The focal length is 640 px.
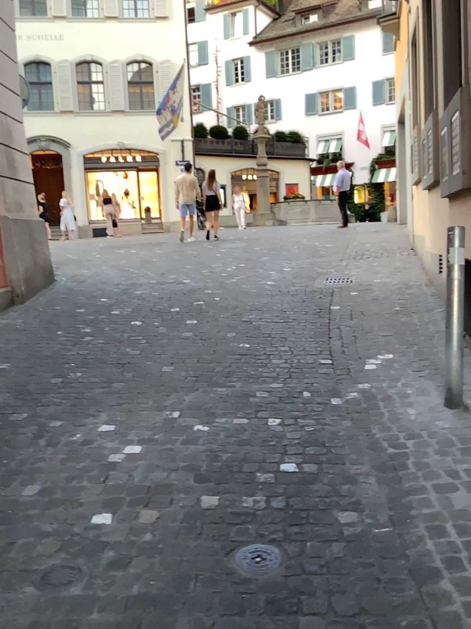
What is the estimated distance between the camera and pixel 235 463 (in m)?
3.24

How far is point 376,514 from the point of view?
8.92 feet

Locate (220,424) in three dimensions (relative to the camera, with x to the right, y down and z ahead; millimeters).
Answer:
(-90, 637, 3728)

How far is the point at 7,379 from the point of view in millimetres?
4706

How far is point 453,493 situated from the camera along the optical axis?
284 centimetres

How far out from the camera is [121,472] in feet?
10.4

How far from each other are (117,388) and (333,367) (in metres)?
1.55

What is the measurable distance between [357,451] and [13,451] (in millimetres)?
1847

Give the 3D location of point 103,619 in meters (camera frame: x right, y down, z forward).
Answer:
(-0.44, 1.02, 2.16)

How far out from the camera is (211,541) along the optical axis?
2585 mm

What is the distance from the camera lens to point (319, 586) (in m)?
2.28

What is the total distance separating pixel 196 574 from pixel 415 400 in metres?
2.03

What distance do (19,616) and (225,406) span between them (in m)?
1.99

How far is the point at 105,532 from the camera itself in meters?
2.67

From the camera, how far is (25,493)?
3.02 m

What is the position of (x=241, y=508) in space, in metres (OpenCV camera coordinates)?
(0.02, 0.85, 2.82)
